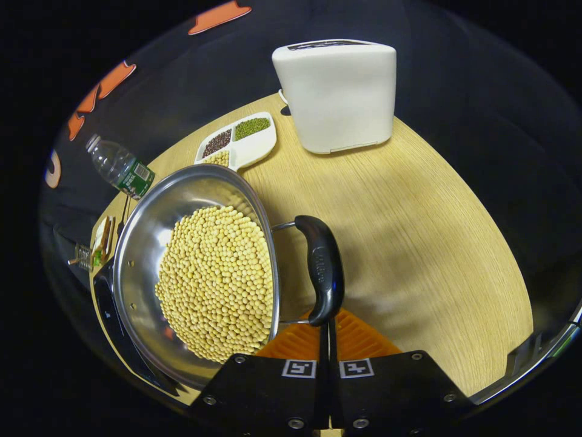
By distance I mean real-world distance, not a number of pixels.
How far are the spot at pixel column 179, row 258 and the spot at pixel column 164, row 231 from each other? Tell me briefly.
I'd say 2.5 inches.
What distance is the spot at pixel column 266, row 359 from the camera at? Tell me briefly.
Roughly 2.5 inches.
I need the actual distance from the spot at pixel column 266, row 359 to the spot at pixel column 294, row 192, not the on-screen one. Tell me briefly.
7.4 inches or so.
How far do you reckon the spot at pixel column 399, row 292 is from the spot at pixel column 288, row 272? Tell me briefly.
It's about 4.1 inches.
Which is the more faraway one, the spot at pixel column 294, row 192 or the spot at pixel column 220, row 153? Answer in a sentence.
The more distant is the spot at pixel column 220, row 153.
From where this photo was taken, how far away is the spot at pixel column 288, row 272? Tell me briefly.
7.1 inches, roughly.
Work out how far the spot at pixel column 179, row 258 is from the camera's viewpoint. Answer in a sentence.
The camera is 9.0 inches from the spot at pixel column 179, row 258.
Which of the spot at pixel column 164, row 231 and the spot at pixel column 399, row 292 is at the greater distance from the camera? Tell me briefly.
The spot at pixel column 164, row 231 is further.
